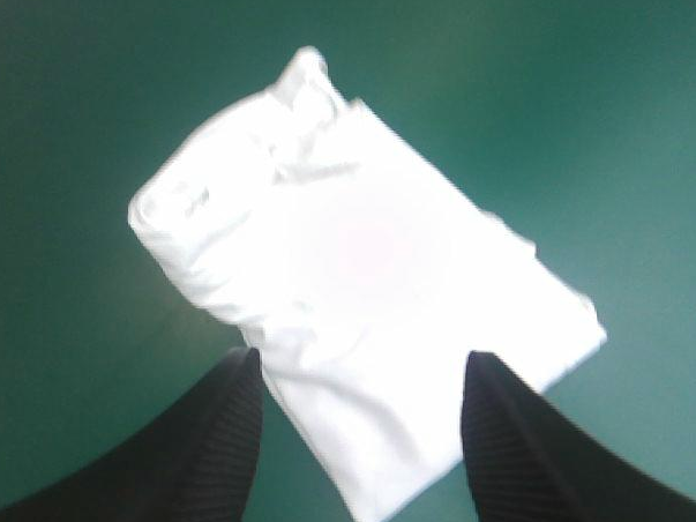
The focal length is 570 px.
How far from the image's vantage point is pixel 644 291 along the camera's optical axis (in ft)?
1.047

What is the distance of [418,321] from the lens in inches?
13.57

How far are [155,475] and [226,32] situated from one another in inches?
16.73

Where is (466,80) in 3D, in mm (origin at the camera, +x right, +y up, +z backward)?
(81, 123, -385)

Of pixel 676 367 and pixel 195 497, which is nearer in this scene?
pixel 195 497

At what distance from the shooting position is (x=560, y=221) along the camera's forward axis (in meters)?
0.343

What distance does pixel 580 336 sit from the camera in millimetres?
321

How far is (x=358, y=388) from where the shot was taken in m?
0.343

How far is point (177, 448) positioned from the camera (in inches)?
3.20

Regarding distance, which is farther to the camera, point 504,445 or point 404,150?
point 404,150

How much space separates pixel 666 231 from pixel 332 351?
206 mm

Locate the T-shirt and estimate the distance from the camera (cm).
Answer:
(357, 278), 35.7 cm

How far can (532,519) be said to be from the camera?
0.081 m

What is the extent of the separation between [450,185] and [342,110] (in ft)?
0.301

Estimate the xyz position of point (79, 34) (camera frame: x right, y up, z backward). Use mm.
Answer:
(-224, 190, -476)

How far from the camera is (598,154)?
1.156 ft

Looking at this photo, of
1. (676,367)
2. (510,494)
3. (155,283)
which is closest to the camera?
(510,494)

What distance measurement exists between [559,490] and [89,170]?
43.7 centimetres
